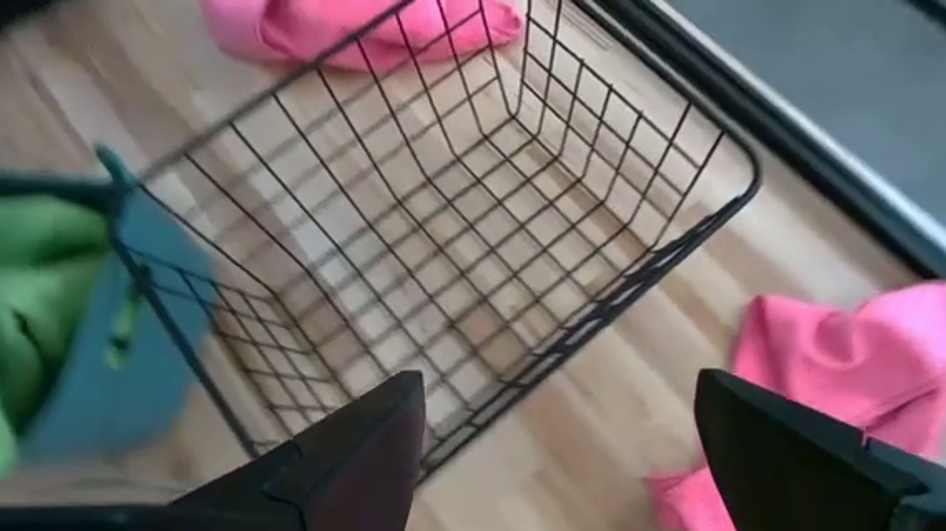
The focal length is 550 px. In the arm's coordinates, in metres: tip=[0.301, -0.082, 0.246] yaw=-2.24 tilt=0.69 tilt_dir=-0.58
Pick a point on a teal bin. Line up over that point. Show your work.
Teal bin: at (124, 382)
Spot straight below the gripper: (559, 458)
Gap right in the picture ~ -0.245 m
Gap up in the picture ~ 0.036 m
Picture right, in the arm's axes = (cos(yaw), sin(yaw)) = (cos(-2.24), sin(-2.24)) = (-0.620, -0.784)
Picture up, in the arm's axes = (-sin(yaw), cos(yaw)) = (0.784, -0.620)
Move = gap right * picture right + gap up * picture up = -0.245 * (-0.620, -0.784) + 0.036 * (0.784, -0.620) = (0.180, 0.170) m
New position = tip + move = (0.301, -0.082) + (0.180, 0.170) = (0.481, 0.088) m
Length of the move = sqrt(0.180**2 + 0.170**2) = 0.248 m
Lined up to begin with (within 0.02 m)? 0.248 >= 0.02, so no
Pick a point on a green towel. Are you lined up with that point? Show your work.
Green towel: at (42, 247)
Spot straight below the gripper: (559, 458)
Gap right in the picture ~ -0.314 m
Gap up in the picture ~ 0.118 m
Picture right, in the arm's axes = (cos(yaw), sin(yaw)) = (cos(-2.24), sin(-2.24)) = (-0.620, -0.784)
Picture up, in the arm's axes = (-sin(yaw), cos(yaw)) = (0.784, -0.620)
Move = gap right * picture right + gap up * picture up = -0.314 * (-0.620, -0.784) + 0.118 * (0.784, -0.620) = (0.287, 0.173) m
New position = tip + move = (0.301, -0.082) + (0.287, 0.173) = (0.588, 0.091) m
Length of the move = sqrt(0.287**2 + 0.173**2) = 0.335 m
Lined up (within 0.02 m)? 0.335 >= 0.02, so no
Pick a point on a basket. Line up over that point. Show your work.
Basket: at (442, 208)
Spot straight below the gripper: (559, 458)
Gap right in the picture ~ -0.086 m
Gap up in the picture ~ 0.182 m
Picture right, in the arm's axes = (cos(yaw), sin(yaw)) = (cos(-2.24), sin(-2.24)) = (-0.620, -0.784)
Picture up, in the arm's axes = (-sin(yaw), cos(yaw)) = (0.784, -0.620)
Move = gap right * picture right + gap up * picture up = -0.086 * (-0.620, -0.784) + 0.182 * (0.784, -0.620) = (0.196, -0.045) m
New position = tip + move = (0.301, -0.082) + (0.196, -0.045) = (0.497, -0.127) m
Length of the move = sqrt(0.196**2 + (-0.045)**2) = 0.201 m
Lined up to begin with (within 0.02 m)? 0.201 >= 0.02, so no
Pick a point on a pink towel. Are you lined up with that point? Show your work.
Pink towel: at (863, 363)
Spot straight below the gripper: (559, 458)
Gap right in the picture ~ 0.186 m
Gap up in the picture ~ 0.054 m
Picture right, in the arm's axes = (cos(yaw), sin(yaw)) = (cos(-2.24), sin(-2.24)) = (-0.620, -0.784)
Picture up, in the arm's axes = (-sin(yaw), cos(yaw)) = (0.784, -0.620)
Move = gap right * picture right + gap up * picture up = 0.186 * (-0.620, -0.784) + 0.054 * (0.784, -0.620) = (-0.073, -0.179) m
New position = tip + move = (0.301, -0.082) + (-0.073, -0.179) = (0.228, -0.261) m
Length of the move = sqrt((-0.073)**2 + (-0.179)**2) = 0.193 m
Lined up (within 0.02 m)? 0.193 >= 0.02, so no
